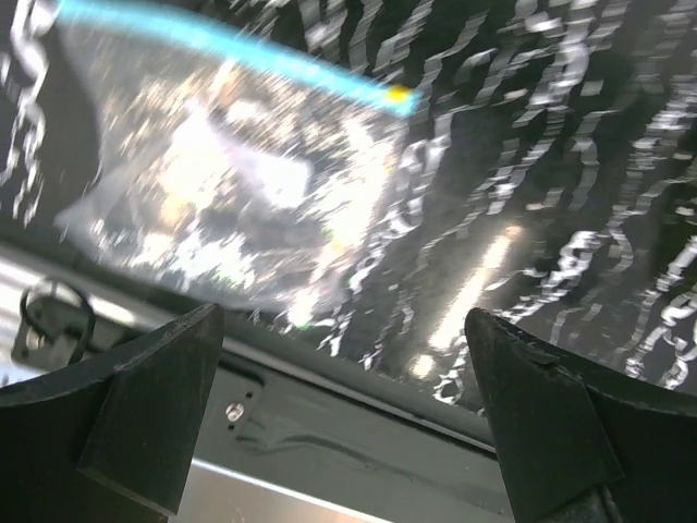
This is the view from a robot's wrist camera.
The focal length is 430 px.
from the fingertips, is the zipper at column 217, row 49 under 10 cm away No
